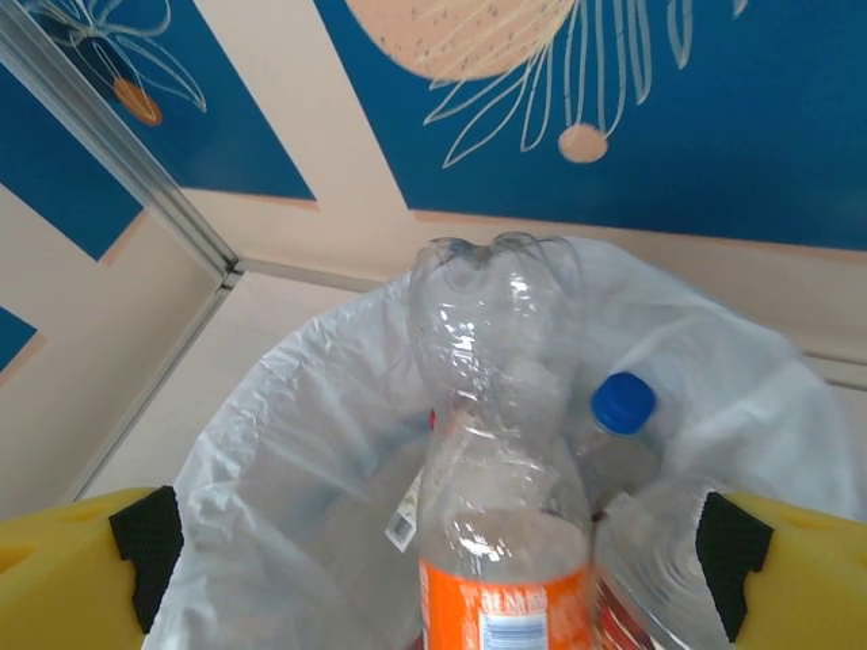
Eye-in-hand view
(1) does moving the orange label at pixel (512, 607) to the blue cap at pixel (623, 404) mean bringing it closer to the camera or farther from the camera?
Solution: Farther.
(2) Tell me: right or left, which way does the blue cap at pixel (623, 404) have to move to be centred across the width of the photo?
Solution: Left.
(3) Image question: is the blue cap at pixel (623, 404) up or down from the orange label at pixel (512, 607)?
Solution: Up.
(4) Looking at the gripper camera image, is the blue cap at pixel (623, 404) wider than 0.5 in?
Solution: Yes.
